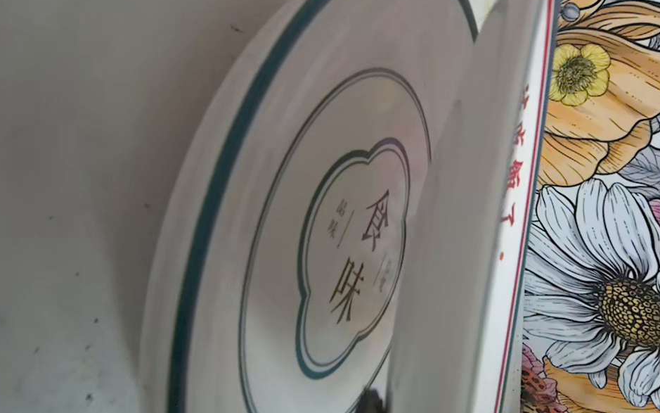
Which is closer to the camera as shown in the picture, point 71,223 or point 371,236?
point 71,223

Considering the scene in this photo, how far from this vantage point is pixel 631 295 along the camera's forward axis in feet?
1.661

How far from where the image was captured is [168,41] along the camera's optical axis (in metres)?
0.109

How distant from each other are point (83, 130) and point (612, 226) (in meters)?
0.506

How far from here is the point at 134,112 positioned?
10.7 cm

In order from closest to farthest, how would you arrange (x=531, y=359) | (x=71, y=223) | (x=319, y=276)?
(x=71, y=223) < (x=319, y=276) < (x=531, y=359)

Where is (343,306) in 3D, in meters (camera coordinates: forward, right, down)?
(0.160, 0.005, 0.029)

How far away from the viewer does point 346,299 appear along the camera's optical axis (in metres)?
0.160

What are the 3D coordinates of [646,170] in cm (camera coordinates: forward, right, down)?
(41.0, 30.1, -3.1)

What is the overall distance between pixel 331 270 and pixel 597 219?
1.415ft

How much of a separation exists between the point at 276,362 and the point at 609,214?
44.9 centimetres

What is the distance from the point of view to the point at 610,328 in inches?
21.83

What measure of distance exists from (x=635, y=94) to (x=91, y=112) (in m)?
0.424

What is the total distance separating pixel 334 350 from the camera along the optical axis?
16.1 centimetres

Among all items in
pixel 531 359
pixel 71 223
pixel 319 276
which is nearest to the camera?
pixel 71 223

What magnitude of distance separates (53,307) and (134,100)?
4.1 centimetres

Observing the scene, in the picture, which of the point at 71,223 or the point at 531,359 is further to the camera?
the point at 531,359

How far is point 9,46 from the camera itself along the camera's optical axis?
0.284ft

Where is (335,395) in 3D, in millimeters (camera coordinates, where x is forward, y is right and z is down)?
(169, 3, 58)

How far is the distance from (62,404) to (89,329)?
1.4 centimetres

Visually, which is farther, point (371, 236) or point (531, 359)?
point (531, 359)

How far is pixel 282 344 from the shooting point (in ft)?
0.441

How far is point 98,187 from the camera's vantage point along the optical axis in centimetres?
10.6
